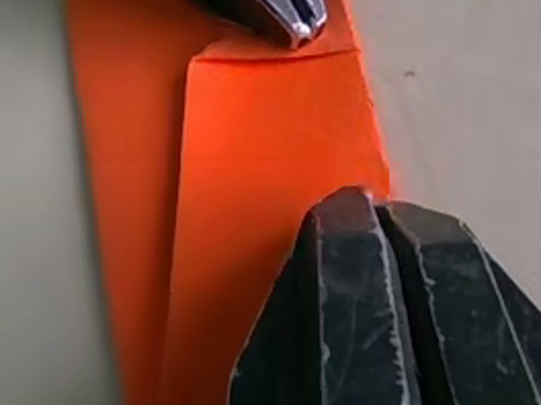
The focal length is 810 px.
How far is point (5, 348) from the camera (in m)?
0.106
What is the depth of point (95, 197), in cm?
11.8
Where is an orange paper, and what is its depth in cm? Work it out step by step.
Location: (216, 133)
Opposite edges: (98, 228), (388, 186)
Size in the image = sqrt((388 - 98)^2 + (228 - 186)^2) = 293 px
Physical size: about 4.2 cm
Depth = focal length * physical size / size in the image = 810 * 4.2 / 293 = 11.6 cm
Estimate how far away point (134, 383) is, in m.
0.100
